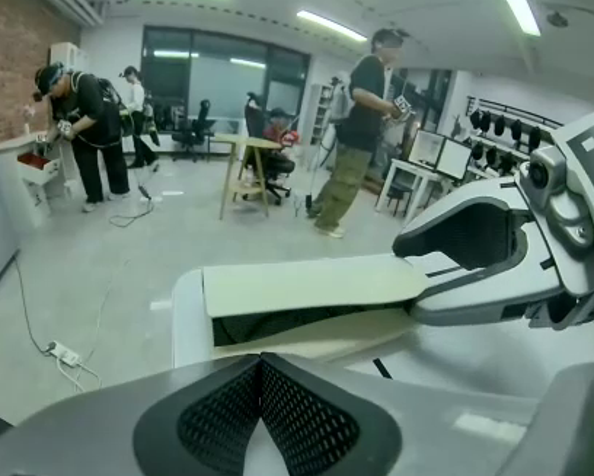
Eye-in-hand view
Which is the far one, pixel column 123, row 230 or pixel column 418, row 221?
Pixel column 123, row 230

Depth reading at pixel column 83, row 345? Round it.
~0.6 m

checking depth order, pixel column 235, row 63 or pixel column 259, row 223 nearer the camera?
Pixel column 259, row 223

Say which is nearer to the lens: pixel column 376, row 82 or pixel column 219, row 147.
Pixel column 376, row 82

